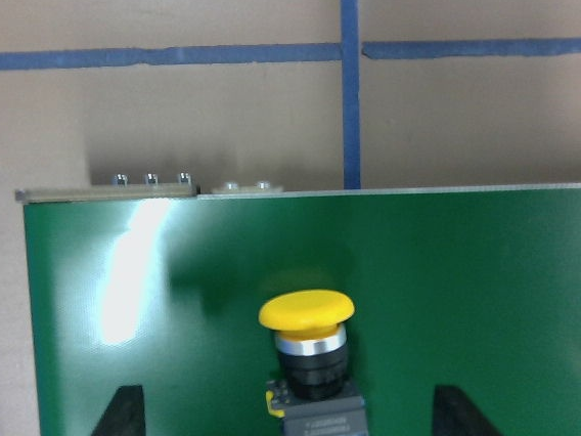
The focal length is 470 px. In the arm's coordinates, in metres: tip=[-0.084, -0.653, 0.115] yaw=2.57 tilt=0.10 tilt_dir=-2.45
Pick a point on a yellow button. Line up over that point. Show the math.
Yellow button: pixel (309, 314)
Spot straight below the gripper: (282, 353)
Error right in the picture: about 0.012 m
Error up in the picture: about 0.018 m
Picture right, in the arm's axes = (cos(yaw), sin(yaw)) = (cos(2.57), sin(2.57)) = (-0.841, 0.541)
Picture up, in the arm's axes = (-sin(yaw), cos(yaw)) = (-0.541, -0.841)
Move = error right * picture right + error up * picture up = 0.012 * (-0.841, 0.541) + 0.018 * (-0.541, -0.841) = (-0.020, -0.009) m
New position = tip + move = (-0.084, -0.653) + (-0.020, -0.009) = (-0.104, -0.662) m
Length of the move = sqrt((-0.020)^2 + (-0.009)^2) = 0.022 m
Lined up to begin with (within 0.02 m)? 0.022 >= 0.02, so no
